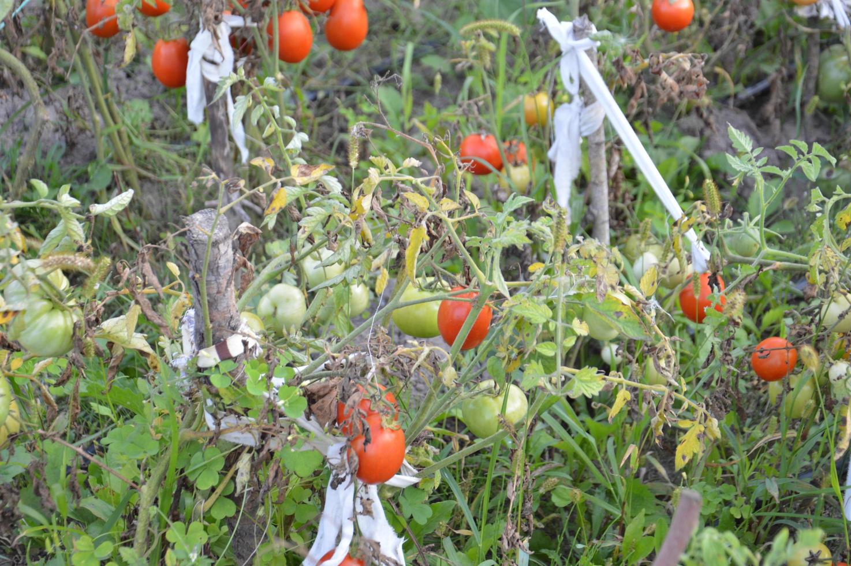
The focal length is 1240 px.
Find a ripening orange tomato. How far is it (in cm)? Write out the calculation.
Pixel: (292, 37)
Opposite edges: (290, 10), (293, 62)
Size in pixels = √((293 - 290)² + (62 - 10)²) = 52 px
Physical size ≈ 6.7 cm
Distance from the camera = focal length × physical size / size in pixels = 1240 × 6.7 / 52 = 159.8 cm
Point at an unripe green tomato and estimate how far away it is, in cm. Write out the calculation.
Pixel: (43, 328)
Opposite edges: (8, 324), (73, 332)
Size in pixels = √((73 - 8)² + (332 - 324)²) = 65 px
Physical size ≈ 5.4 cm
Distance from the camera = focal length × physical size / size in pixels = 1240 × 5.4 / 65 = 103.0 cm
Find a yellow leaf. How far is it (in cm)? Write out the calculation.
Pixel: (414, 250)
Opposite edges: (409, 278), (418, 226)
Size in pixels = √((418 - 409)² + (278 - 226)²) = 53 px
Physical size ≈ 4.3 cm
Distance from the camera = focal length × physical size / size in pixels = 1240 × 4.3 / 53 = 100.6 cm
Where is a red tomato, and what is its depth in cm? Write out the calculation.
Pixel: (379, 452)
Opposite edges: (373, 483), (380, 415)
Size in pixels = √((380 - 373)² + (483 - 415)²) = 68 px
Physical size ≈ 5.7 cm
Distance from the camera = focal length × physical size / size in pixels = 1240 × 5.7 / 68 = 103.9 cm
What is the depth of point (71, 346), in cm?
106.1
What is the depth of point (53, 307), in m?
1.048
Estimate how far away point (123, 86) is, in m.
2.068
